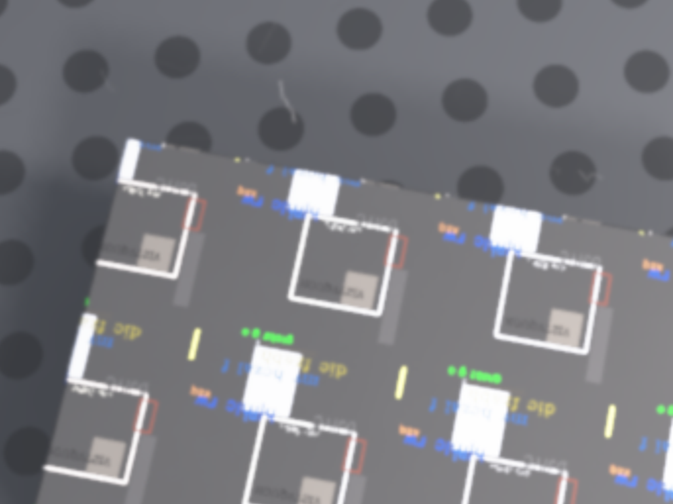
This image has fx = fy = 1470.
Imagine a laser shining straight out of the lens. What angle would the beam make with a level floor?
75°.

